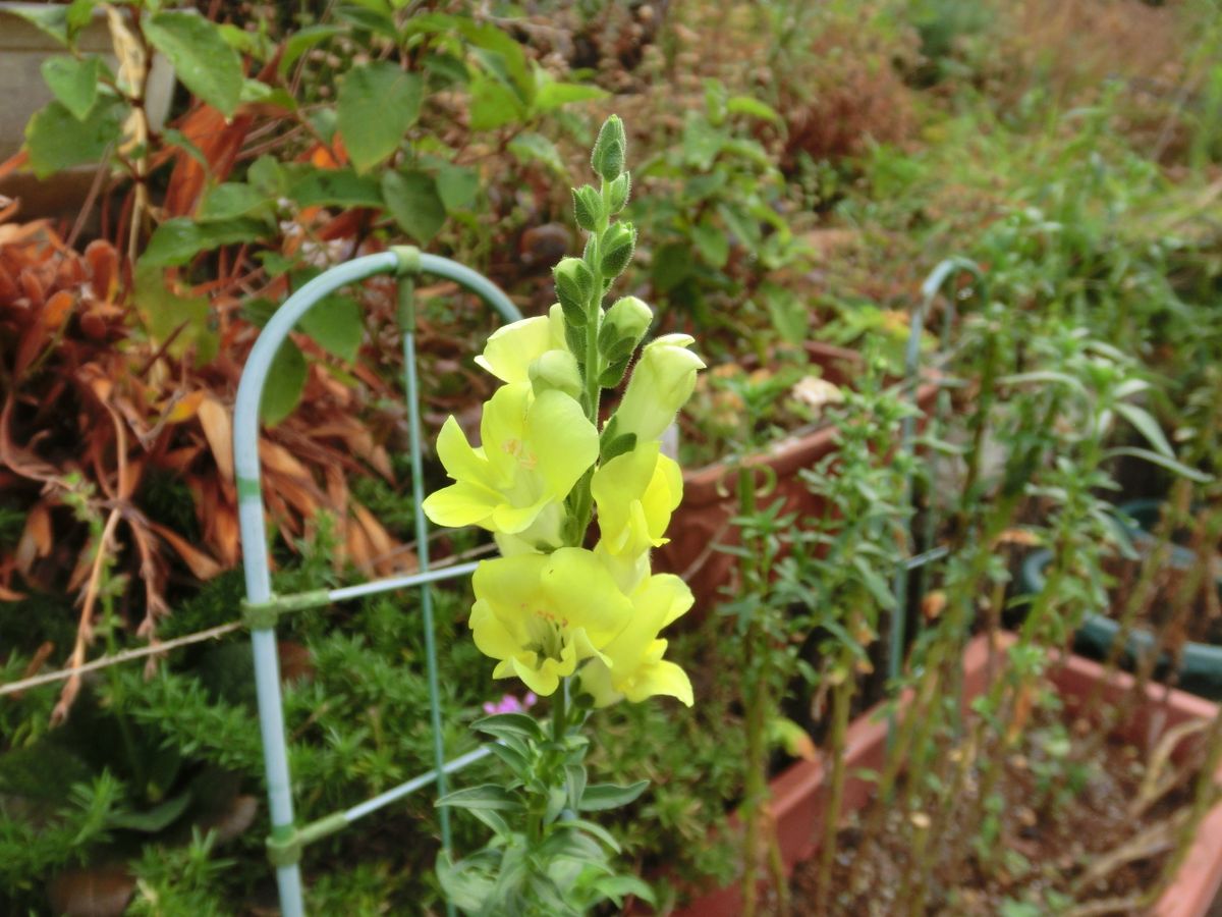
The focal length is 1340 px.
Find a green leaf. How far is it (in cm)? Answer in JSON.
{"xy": [196, 238], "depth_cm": 56.4}
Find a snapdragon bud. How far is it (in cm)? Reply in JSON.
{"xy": [658, 386], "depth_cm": 35.3}
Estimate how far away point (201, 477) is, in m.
0.619
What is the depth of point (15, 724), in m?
0.542
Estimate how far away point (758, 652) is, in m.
0.588
